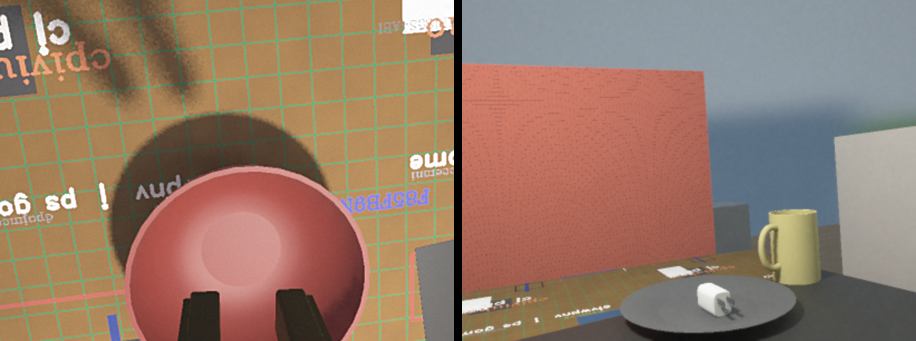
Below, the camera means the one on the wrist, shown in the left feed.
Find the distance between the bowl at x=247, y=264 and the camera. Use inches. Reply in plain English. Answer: The estimated depth of the bowl at x=247, y=264 from the camera is 11.1 inches.
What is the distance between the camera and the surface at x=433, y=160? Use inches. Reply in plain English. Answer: The surface at x=433, y=160 lies at roughly 10.8 inches from the camera.
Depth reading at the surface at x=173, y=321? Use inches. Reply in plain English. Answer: Looking through the camera, the surface at x=173, y=321 is about 10.3 inches away.
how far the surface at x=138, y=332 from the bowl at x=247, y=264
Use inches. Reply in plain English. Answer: The estimated distance from the bowl at x=247, y=264 to the surface at x=138, y=332 is 3.5 inches.
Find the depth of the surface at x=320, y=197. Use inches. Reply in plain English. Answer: The camera sees the surface at x=320, y=197 at a depth of 9.3 inches.
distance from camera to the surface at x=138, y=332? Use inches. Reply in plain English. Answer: The surface at x=138, y=332 sits 9.1 inches from the camera.
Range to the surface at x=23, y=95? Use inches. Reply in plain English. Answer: The scene depth at the surface at x=23, y=95 is 9.7 inches.
